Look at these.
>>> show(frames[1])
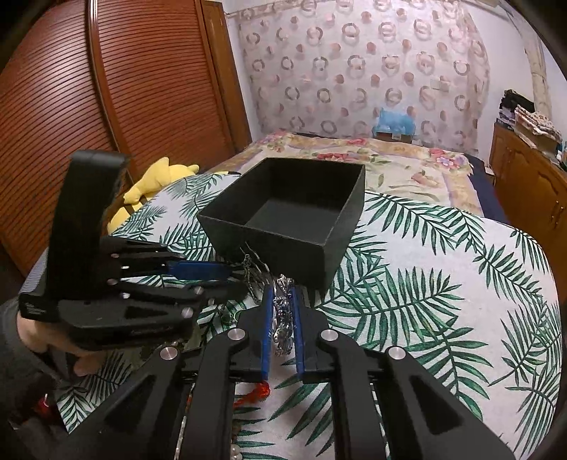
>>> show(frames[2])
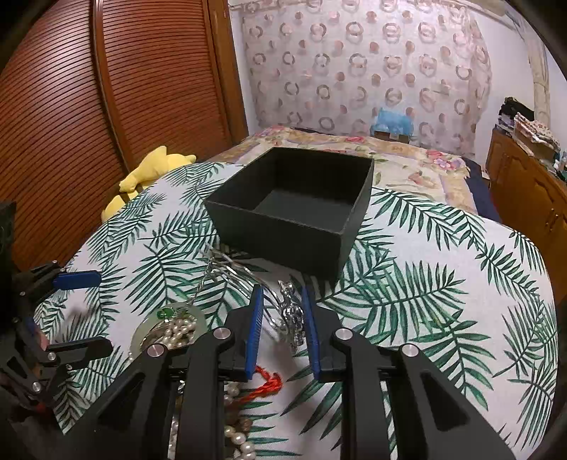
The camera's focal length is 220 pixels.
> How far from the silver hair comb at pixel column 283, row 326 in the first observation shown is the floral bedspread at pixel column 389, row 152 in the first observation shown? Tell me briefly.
Around 48.1 inches, point to point.
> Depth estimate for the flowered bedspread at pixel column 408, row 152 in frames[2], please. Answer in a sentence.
The camera is 40.1 inches from the flowered bedspread at pixel column 408, row 152 in frames[2].
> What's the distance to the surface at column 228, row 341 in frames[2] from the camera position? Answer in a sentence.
It's roughly 2.9 inches from the lens.
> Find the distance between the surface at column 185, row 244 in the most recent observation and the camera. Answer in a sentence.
The surface at column 185, row 244 in the most recent observation sits about 9.4 inches away.
